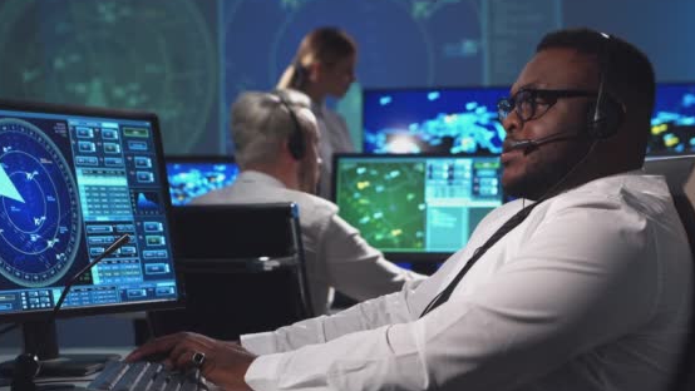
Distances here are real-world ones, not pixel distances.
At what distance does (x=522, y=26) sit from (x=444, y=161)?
8.40 feet

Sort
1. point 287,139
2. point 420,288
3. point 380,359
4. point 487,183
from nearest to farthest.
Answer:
point 380,359 < point 420,288 < point 287,139 < point 487,183

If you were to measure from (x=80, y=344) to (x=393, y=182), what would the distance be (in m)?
1.08

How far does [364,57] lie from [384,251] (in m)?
2.69

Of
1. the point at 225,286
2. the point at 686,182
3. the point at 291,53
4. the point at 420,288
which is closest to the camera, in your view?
the point at 686,182

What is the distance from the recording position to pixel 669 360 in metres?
1.28

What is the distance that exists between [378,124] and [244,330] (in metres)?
1.47

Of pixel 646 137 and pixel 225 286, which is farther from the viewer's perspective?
pixel 225 286

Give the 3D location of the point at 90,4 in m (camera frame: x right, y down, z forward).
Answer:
(-1.49, -1.11, 5.77)

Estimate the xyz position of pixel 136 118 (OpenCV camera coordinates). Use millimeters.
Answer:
(-361, -132, 1701)

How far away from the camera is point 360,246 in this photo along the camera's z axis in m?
2.50

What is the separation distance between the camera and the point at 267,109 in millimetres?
2613

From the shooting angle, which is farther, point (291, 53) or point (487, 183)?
point (291, 53)

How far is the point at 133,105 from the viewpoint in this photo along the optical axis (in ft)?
18.9

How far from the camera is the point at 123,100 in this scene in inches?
227

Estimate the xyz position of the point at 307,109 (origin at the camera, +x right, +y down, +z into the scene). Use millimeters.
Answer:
(-108, -234, 2711)

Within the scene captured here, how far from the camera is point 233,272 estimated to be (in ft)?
7.01

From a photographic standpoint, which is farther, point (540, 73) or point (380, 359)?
point (540, 73)

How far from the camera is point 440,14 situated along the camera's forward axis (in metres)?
5.51

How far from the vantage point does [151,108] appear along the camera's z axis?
5.74 metres

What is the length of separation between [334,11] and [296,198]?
332 cm

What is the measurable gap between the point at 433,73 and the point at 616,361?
4393mm

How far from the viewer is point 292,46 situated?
5618 mm
